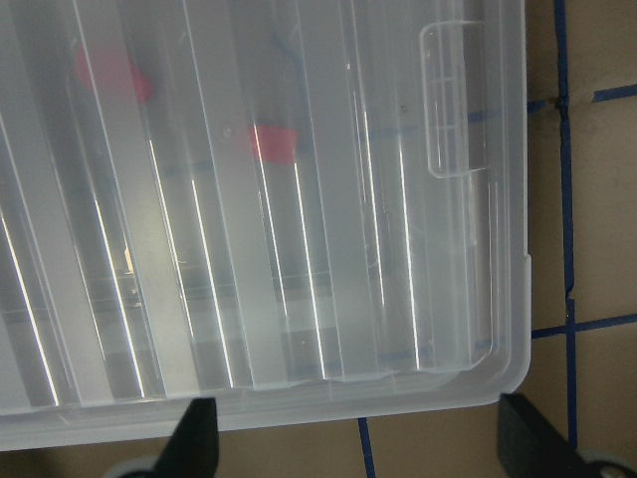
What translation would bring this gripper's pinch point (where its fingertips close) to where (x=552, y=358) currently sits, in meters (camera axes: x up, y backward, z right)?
(-0.075, -0.345, 0.240)

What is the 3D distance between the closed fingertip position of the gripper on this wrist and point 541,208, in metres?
0.377

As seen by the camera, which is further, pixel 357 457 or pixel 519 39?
pixel 357 457

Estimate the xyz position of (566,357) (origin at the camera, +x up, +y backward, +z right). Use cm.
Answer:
(-13.3, -50.4, 26.6)

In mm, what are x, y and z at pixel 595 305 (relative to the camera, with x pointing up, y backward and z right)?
(-74, -489, 289)

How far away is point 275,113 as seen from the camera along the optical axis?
383 millimetres

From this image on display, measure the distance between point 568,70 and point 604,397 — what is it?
1.183 feet

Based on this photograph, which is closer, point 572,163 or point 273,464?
point 572,163

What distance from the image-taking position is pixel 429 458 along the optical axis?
1.760 feet

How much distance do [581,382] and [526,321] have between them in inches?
10.38

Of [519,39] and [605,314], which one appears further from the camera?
[605,314]

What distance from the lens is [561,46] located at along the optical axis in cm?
42.3

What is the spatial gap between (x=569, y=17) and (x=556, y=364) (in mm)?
355

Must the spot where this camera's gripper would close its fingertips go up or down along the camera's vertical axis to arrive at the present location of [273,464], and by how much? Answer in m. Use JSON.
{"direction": "down", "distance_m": 0.208}

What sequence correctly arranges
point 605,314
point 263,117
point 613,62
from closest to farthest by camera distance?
point 263,117 < point 613,62 < point 605,314

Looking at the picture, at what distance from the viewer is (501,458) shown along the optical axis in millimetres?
144

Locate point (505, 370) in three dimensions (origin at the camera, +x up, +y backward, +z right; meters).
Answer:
(-0.097, -0.332, 0.130)

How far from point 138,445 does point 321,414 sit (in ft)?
0.936

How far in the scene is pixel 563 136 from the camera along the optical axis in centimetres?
44.4

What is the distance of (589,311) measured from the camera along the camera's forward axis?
0.491 meters

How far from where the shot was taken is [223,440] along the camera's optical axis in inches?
20.85

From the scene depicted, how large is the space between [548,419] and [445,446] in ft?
0.400

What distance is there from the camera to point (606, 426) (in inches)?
20.78

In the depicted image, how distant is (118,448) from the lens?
526 millimetres

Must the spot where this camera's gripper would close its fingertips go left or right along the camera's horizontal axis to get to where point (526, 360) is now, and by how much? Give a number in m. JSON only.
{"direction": "right", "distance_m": 0.130}

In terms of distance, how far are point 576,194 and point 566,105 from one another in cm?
8.9

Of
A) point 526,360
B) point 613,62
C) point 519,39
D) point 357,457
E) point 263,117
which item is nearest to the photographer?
point 519,39
